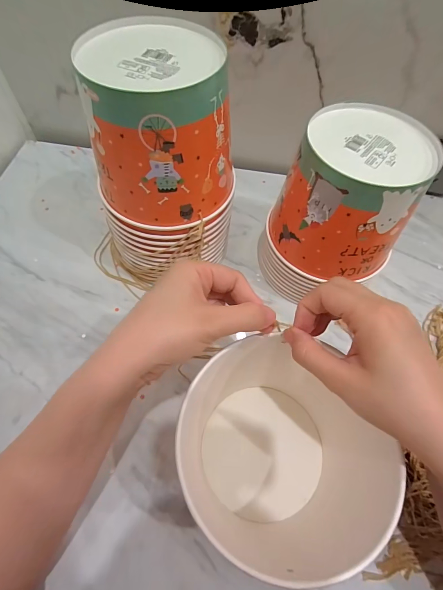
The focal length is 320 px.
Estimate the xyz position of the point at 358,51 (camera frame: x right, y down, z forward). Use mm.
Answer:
(178, -315, 411)

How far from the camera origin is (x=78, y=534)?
0.999ft

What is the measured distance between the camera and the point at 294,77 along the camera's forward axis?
44.4cm

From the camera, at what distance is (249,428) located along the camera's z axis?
34.9 centimetres

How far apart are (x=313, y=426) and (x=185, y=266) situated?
0.25 m

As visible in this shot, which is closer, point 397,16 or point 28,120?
point 397,16

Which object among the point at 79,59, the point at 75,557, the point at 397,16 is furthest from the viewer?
the point at 397,16

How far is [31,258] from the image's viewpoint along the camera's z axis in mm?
449

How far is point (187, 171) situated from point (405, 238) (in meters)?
0.38

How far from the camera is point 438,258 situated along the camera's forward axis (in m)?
0.49

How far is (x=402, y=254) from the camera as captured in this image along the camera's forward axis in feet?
1.60

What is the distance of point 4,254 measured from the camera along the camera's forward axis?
1.468 ft

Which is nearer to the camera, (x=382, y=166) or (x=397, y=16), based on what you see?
(x=382, y=166)

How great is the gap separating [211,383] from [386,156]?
0.28 meters

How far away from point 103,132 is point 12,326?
27.6 centimetres

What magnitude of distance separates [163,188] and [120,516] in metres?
0.32

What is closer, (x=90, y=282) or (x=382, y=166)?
(x=382, y=166)

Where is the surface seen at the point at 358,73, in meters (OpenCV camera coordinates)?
(0.185, -0.299, 0.428)

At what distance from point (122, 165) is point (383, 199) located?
240mm

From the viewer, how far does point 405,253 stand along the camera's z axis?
0.49m

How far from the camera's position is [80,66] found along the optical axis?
0.26 meters

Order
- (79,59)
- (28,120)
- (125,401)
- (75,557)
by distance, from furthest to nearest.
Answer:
(28,120) > (75,557) > (79,59) > (125,401)

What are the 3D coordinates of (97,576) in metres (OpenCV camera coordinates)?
(-0.114, 0.258, 0.290)
